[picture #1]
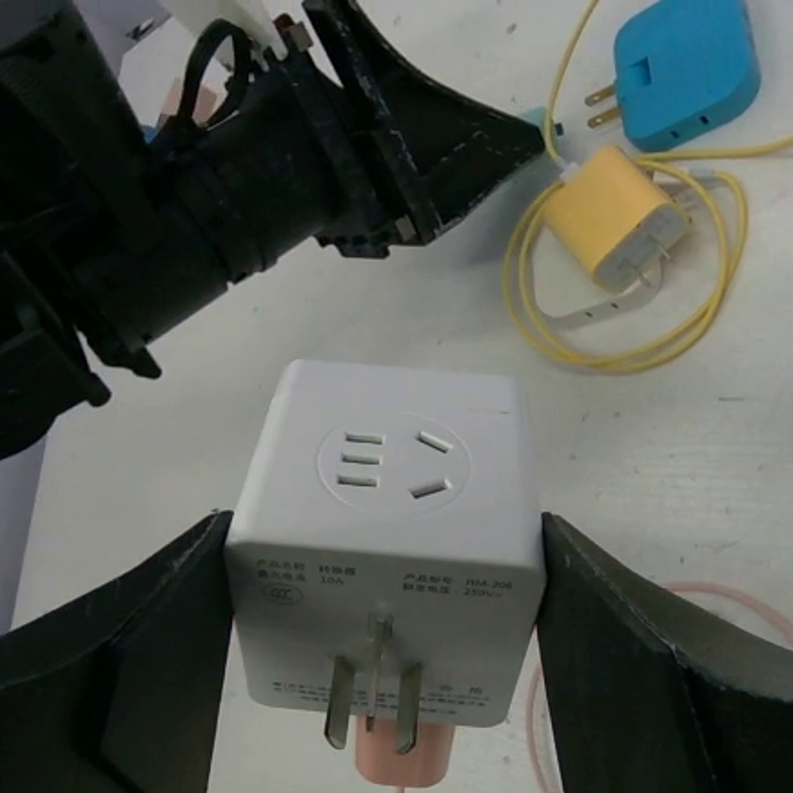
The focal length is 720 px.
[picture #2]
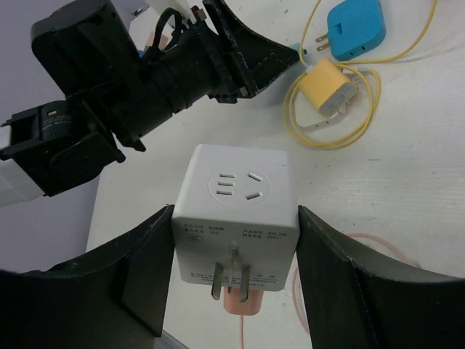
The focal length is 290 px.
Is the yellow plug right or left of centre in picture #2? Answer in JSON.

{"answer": "right"}

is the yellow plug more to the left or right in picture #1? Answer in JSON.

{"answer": "right"}

